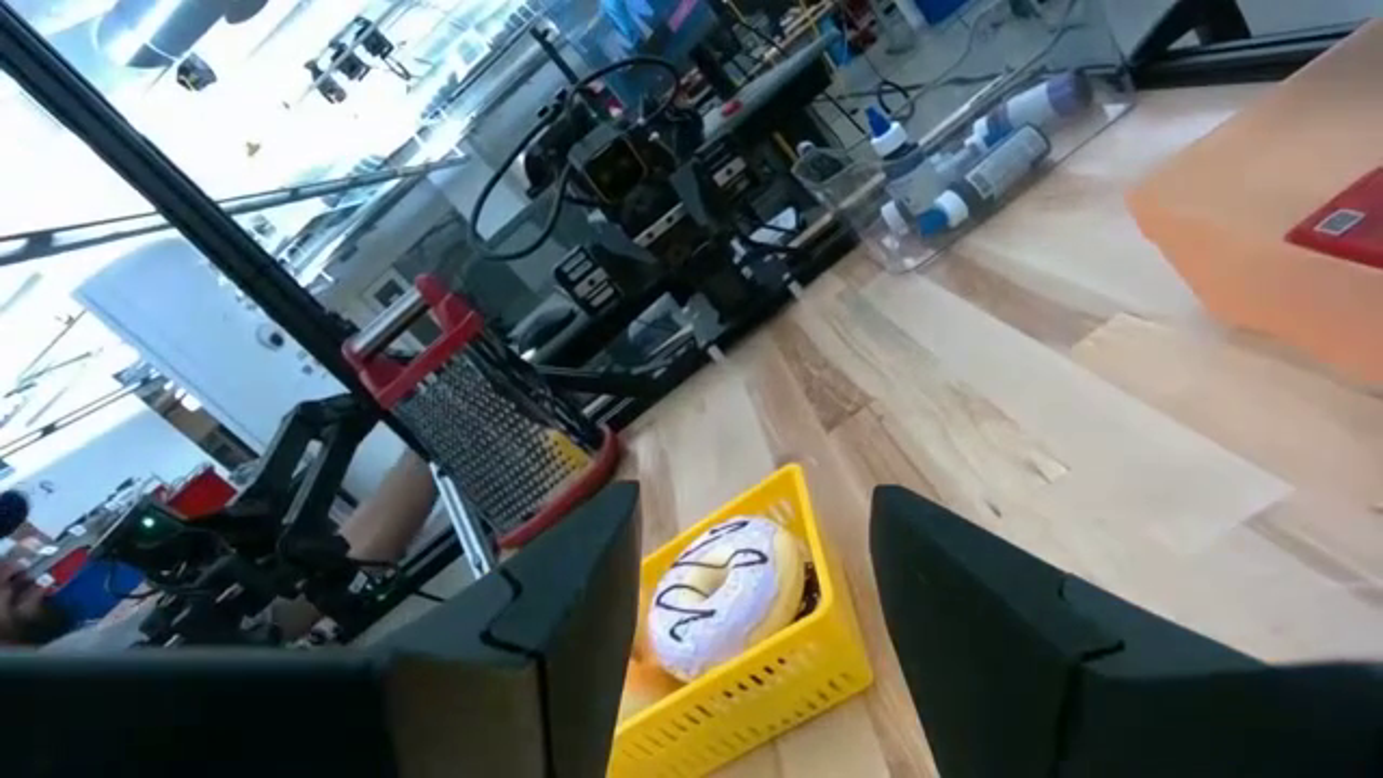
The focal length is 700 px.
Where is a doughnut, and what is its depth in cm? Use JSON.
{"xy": [727, 593], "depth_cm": 30.5}
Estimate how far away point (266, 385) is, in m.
3.644
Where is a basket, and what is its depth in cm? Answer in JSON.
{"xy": [804, 671], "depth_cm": 28.7}
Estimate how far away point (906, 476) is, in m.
0.394
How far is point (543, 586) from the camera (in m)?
0.071
